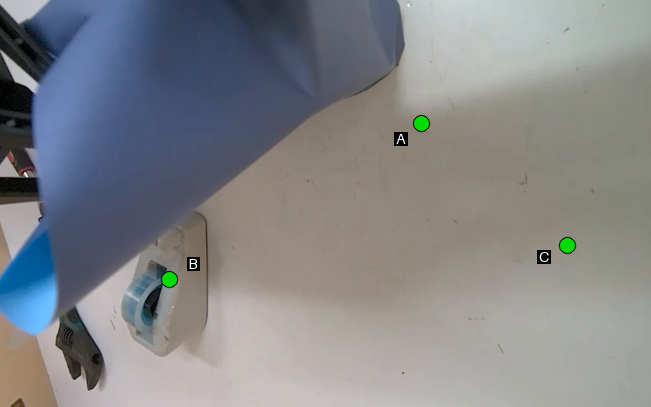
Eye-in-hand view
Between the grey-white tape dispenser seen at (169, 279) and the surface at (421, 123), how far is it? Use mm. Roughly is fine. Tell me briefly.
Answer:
Roughly 233 millimeters.
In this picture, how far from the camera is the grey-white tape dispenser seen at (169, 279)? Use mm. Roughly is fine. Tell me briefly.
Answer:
I'd estimate 289 millimeters.
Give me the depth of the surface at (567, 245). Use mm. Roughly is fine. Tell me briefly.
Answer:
Around 208 millimeters.
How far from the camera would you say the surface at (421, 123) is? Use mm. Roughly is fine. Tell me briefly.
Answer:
Approximately 215 millimeters.
